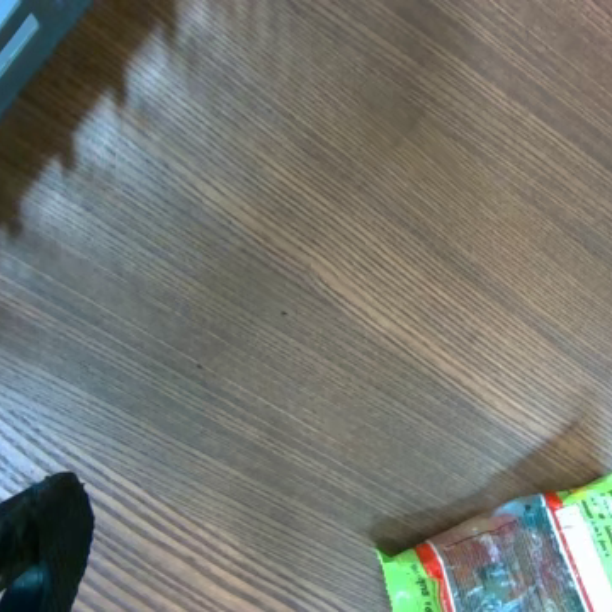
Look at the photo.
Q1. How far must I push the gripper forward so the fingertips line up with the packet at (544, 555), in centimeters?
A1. 11.8 cm in the pointing direction.

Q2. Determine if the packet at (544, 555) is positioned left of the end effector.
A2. Nope.

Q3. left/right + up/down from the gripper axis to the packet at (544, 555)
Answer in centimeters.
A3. Move the gripper 8.8 cm right and 15.6 cm down.

